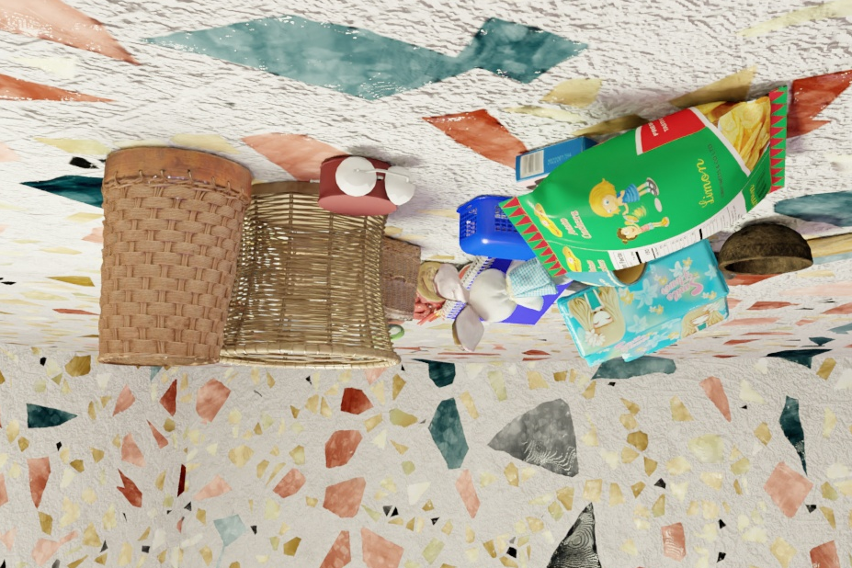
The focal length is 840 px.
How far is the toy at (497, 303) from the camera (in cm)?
122.5
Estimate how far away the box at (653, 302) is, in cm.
120.6
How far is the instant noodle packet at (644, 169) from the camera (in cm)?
78.4
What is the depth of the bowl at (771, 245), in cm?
112.1
